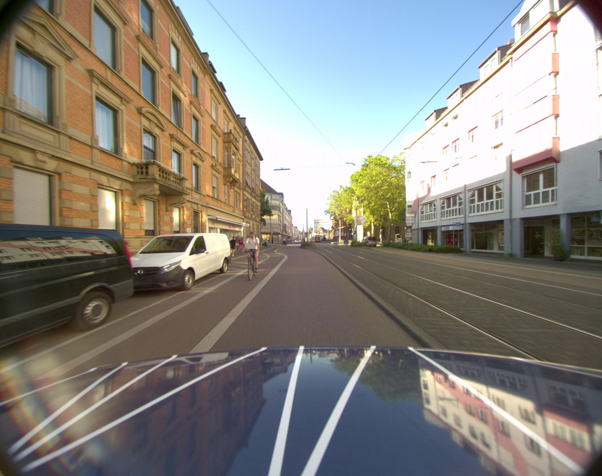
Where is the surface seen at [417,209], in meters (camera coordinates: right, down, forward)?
(16.84, -4.50, 30.90)

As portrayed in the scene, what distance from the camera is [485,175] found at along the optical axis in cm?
1908

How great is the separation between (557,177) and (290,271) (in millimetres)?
18168

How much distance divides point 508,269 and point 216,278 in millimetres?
15478

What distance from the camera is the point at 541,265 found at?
1385cm

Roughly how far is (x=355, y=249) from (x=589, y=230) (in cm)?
1882

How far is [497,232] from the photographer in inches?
840

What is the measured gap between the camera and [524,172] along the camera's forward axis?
15.8 meters

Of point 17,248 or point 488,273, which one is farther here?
point 488,273

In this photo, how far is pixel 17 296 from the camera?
9.32 feet

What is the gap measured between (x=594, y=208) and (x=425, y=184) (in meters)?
18.1

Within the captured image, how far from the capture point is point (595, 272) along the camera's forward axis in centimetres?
1085

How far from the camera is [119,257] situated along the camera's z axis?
4519mm

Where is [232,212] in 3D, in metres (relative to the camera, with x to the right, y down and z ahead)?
(-7.93, -3.14, 24.06)

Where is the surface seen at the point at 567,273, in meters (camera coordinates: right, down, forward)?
(13.49, 1.69, 10.73)

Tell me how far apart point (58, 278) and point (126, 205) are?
820cm

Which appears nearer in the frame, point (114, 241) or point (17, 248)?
point (17, 248)

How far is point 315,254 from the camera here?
2099cm

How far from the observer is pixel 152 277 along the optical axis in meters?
5.89

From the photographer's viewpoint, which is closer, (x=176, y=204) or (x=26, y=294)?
(x=26, y=294)

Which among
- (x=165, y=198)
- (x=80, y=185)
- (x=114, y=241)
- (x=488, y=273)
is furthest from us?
(x=165, y=198)

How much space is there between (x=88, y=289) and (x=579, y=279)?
16345 millimetres

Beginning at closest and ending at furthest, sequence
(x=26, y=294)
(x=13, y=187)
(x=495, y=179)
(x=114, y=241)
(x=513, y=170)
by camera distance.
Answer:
(x=26, y=294) → (x=114, y=241) → (x=13, y=187) → (x=513, y=170) → (x=495, y=179)
